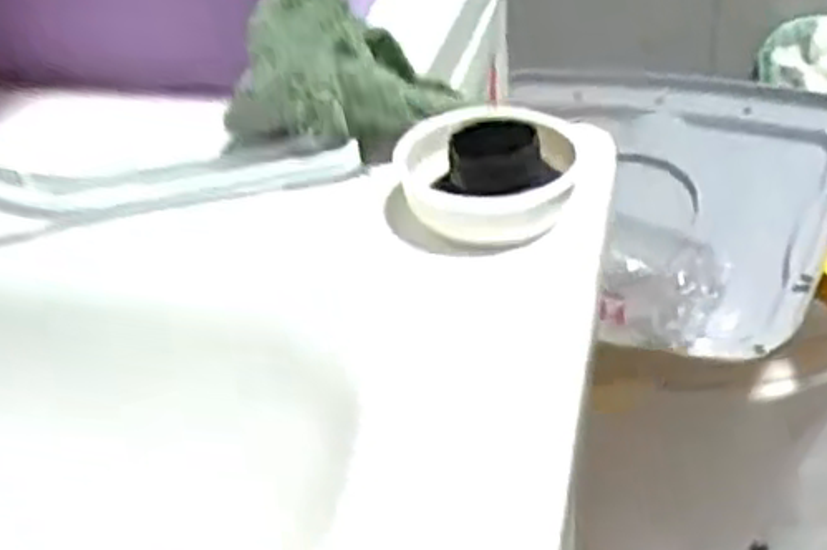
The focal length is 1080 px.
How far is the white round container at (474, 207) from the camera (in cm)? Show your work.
Edge pixels: (392, 164), (576, 164)
True span ≈ 6.8 cm
Span in pixels = 576 − 392 = 184 px
Depth = focal length × true span ÷ span in pixels = 1080 × 6.8 ÷ 184 = 39.9 cm
